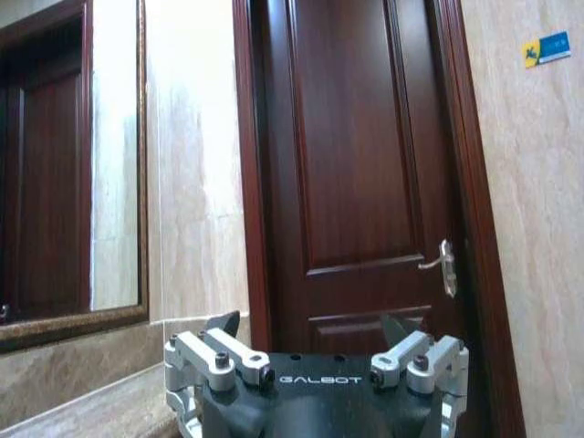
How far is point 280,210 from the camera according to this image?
3.991ft

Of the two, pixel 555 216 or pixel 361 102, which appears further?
pixel 361 102

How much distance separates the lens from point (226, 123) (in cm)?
124.2

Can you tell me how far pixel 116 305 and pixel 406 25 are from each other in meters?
1.447

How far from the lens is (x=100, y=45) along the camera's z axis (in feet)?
4.602

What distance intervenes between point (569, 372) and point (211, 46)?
1.518m

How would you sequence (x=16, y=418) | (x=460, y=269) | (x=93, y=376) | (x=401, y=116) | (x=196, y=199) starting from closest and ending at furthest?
(x=16, y=418), (x=93, y=376), (x=460, y=269), (x=401, y=116), (x=196, y=199)

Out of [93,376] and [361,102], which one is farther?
[361,102]

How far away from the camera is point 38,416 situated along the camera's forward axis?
2.323 feet

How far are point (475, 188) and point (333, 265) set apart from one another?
51.7cm

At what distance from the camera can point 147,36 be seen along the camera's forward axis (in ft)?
4.458

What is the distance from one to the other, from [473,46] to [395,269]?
2.047 ft

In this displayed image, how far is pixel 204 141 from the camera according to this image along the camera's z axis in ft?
4.140

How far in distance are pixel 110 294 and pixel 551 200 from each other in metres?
1.626

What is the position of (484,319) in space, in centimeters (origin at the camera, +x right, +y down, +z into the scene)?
(57.9, 22.5, 90.6)

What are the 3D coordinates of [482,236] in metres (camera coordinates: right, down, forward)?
(0.579, 0.034, 0.919)

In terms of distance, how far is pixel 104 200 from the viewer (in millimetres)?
1313

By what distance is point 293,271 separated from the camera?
118.0 cm

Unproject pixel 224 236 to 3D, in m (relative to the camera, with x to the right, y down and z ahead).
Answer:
(-0.293, 0.044, 1.207)

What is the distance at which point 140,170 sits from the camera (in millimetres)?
1132

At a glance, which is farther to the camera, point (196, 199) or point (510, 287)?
point (196, 199)

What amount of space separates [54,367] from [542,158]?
1.447 m

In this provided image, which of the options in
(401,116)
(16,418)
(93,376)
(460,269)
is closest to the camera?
(16,418)
